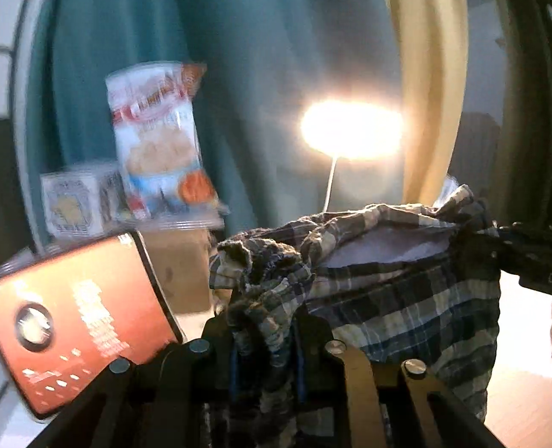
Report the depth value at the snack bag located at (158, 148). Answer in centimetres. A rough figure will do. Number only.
39
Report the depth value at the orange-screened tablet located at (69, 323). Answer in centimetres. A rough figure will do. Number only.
21
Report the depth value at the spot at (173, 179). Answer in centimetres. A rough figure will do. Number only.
40
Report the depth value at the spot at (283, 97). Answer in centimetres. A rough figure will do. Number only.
41
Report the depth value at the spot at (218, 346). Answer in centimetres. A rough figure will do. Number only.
8
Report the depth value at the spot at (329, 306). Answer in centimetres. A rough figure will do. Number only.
12
